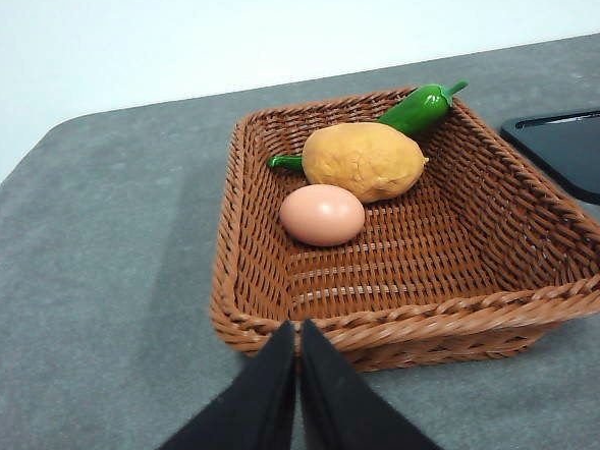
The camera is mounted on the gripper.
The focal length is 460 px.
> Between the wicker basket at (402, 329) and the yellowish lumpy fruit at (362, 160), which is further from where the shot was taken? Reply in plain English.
My answer is the yellowish lumpy fruit.
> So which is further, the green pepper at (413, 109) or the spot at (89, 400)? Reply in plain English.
The green pepper at (413, 109) is further away.
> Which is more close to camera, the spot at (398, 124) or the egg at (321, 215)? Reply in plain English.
That's the egg at (321, 215).
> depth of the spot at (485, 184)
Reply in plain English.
317 mm.
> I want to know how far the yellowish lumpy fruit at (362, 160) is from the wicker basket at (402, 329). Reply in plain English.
Somewhere around 166 mm.
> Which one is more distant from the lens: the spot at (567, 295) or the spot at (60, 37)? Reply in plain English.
The spot at (60, 37), it's more distant.
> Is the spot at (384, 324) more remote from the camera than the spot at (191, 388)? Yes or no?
no
